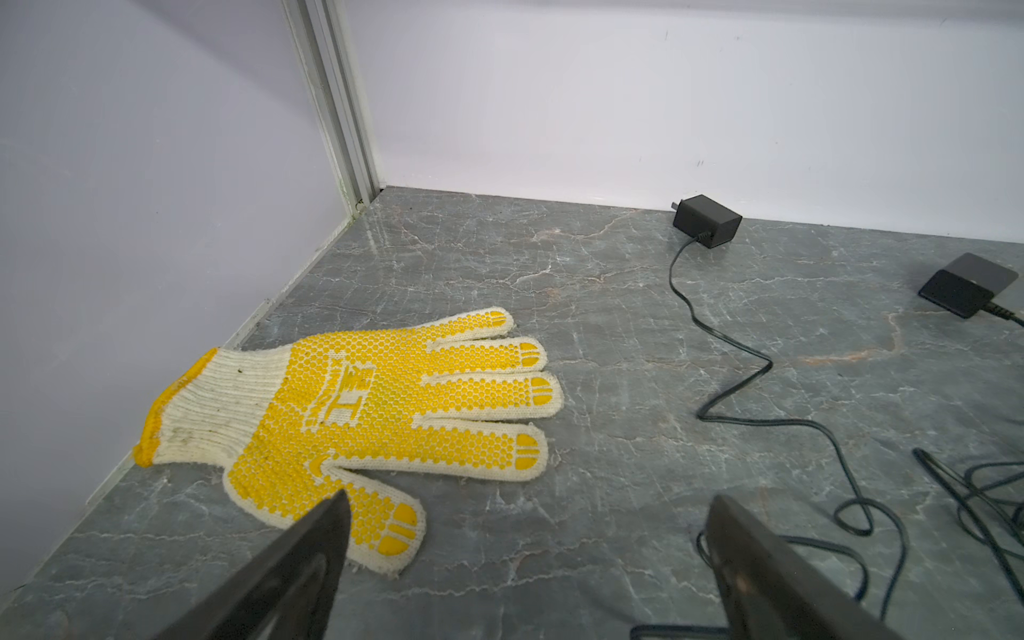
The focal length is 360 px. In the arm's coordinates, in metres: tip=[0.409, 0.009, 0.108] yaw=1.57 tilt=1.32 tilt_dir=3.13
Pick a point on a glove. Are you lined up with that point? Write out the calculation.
Glove: pixel (332, 403)
Spot straight below the gripper: (512, 617)
Gap right in the image ≈ -0.110 m
Gap up in the image ≈ 0.097 m
Image right, in the arm's axes = (cos(yaw), sin(yaw)) = (cos(1.57), sin(1.57)) = (0.001, 1.000)
Image up, in the arm's axes = (-sin(yaw), cos(yaw)) = (-1.000, 0.001)
Move = gap right * image right + gap up * image up = -0.110 * (0.001, 1.000) + 0.097 * (-1.000, 0.001) = (-0.097, -0.110) m
Goal = tip + move = (0.409, 0.009) + (-0.097, -0.110) = (0.312, -0.101) m
Distance to move = sqrt((-0.097)^2 + (-0.110)^2) = 0.147 m
Lined up (within 0.02 m)? 0.147 >= 0.02, so no
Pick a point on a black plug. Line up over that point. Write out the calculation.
Black plug: pixel (709, 221)
Spot straight below the gripper: (512, 617)
Gap right in the image ≈ 0.186 m
Gap up in the image ≈ 0.270 m
Image right, in the arm's axes = (cos(yaw), sin(yaw)) = (cos(1.57), sin(1.57)) = (0.001, 1.000)
Image up, in the arm's axes = (-sin(yaw), cos(yaw)) = (-1.000, 0.001)
Move = gap right * image right + gap up * image up = 0.186 * (0.001, 1.000) + 0.270 * (-1.000, 0.001) = (-0.270, 0.186) m
Goal = tip + move = (0.409, 0.009) + (-0.270, 0.186) = (0.139, 0.195) m
Distance to move = sqrt((-0.270)^2 + 0.186^2) = 0.328 m
Lined up to begin with (within 0.02 m)? 0.328 >= 0.02, so no
